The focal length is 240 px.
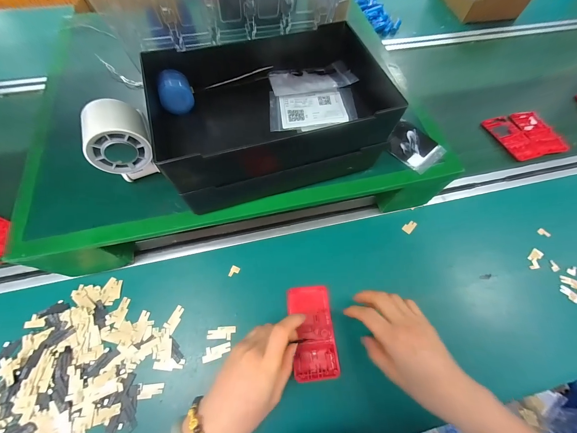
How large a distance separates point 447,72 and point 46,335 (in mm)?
1052

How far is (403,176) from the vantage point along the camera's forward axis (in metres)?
0.346

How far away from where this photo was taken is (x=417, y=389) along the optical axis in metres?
0.248

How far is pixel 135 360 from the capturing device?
33.3 centimetres

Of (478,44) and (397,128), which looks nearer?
(397,128)

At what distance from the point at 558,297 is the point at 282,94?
541 millimetres

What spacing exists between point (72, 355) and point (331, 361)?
1.148 feet

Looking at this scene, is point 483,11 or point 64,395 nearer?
point 64,395

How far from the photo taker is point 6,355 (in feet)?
1.075

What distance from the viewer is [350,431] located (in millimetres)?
314

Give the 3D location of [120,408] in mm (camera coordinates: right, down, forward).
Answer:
(-216, 246, 312)

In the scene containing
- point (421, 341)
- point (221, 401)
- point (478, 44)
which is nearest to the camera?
point (221, 401)

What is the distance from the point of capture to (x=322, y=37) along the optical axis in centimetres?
36.1

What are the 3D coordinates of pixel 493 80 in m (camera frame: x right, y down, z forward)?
(0.597, -0.395, 0.708)

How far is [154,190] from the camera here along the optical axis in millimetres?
324

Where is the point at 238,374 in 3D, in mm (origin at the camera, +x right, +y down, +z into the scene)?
(-50, 156, 241)

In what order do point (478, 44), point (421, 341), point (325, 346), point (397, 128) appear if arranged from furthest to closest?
point (478, 44) > point (397, 128) > point (325, 346) > point (421, 341)

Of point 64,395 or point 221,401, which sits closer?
point 221,401

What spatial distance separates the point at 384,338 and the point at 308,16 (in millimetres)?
389

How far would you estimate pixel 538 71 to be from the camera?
2.249 feet

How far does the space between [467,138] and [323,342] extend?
2.603 ft

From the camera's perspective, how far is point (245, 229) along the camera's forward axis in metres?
0.418

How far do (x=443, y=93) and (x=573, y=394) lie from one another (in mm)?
815
